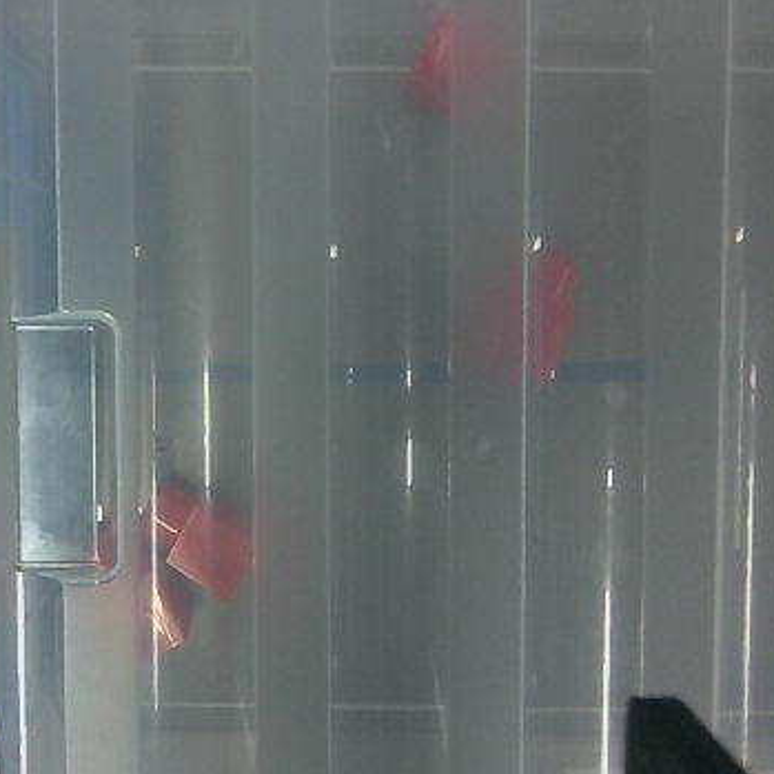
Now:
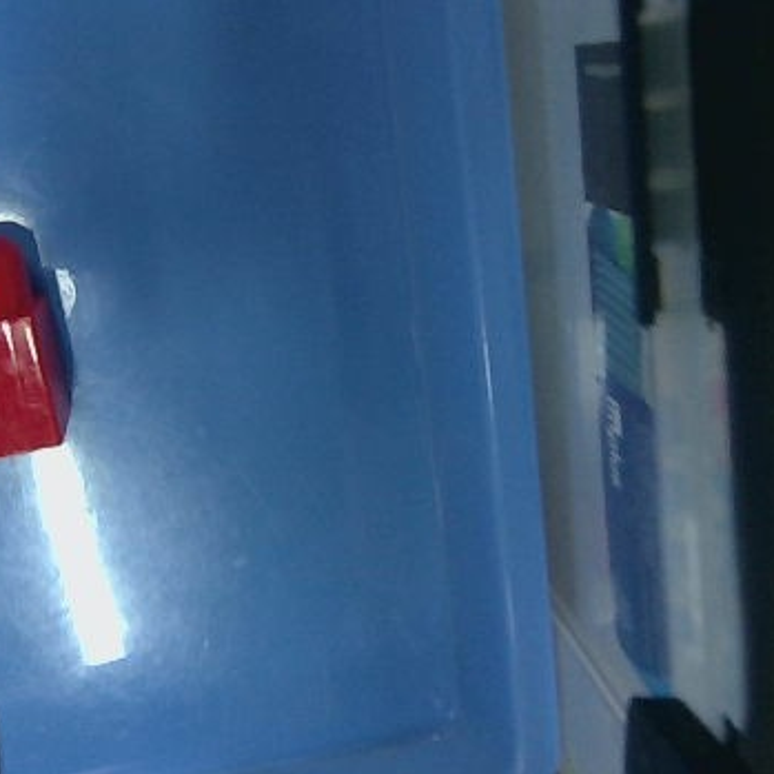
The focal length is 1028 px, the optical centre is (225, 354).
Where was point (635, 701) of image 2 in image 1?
on the gripper
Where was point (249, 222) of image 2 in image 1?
out of view
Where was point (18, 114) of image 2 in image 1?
out of view
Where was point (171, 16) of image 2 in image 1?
out of view
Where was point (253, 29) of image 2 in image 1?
out of view
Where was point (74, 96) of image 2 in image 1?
out of view
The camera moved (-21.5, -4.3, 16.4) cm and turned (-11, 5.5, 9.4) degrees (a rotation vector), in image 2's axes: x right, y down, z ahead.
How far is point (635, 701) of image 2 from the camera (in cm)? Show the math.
In image 1: it moves with the camera, so can't triangulate
Depth by eye ≈ 14.3 cm
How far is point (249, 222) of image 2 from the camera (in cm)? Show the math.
In image 1: out of view, so can't triangulate
Depth by eye ≈ 30.2 cm
